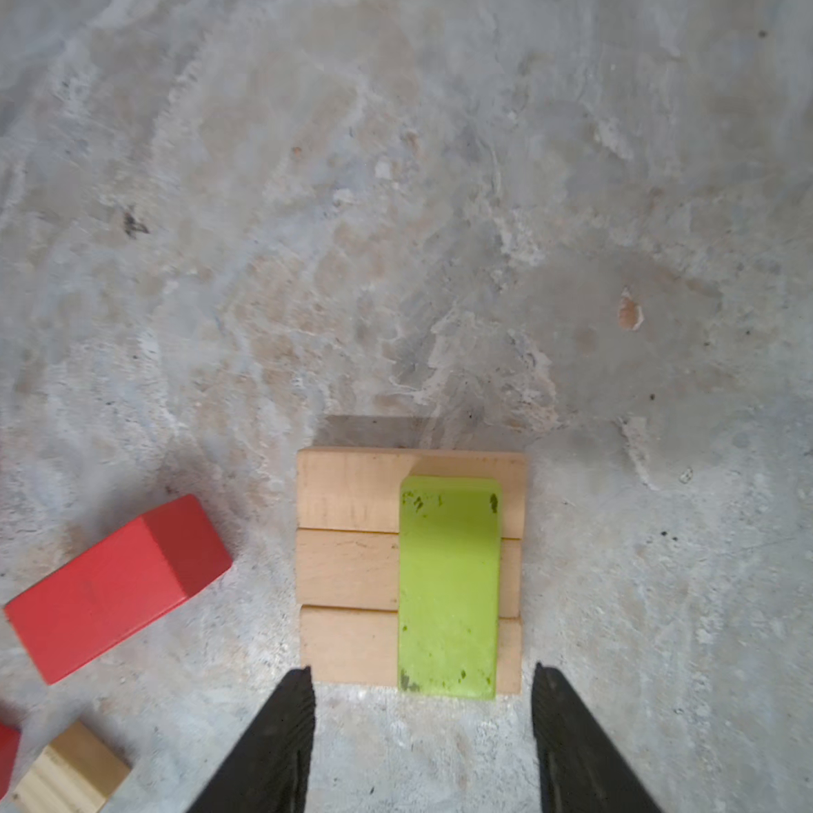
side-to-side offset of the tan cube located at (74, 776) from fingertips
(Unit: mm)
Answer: Left 129 mm.
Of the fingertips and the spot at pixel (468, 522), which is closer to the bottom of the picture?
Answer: The fingertips.
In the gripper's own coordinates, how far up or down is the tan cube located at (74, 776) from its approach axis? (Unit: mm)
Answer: Down 100 mm.
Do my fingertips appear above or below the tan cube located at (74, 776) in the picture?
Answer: Above.
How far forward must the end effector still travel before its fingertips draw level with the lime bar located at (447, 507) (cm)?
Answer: Approx. 5.0 cm.
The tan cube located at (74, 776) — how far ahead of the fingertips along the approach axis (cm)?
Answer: Approx. 4.1 cm.
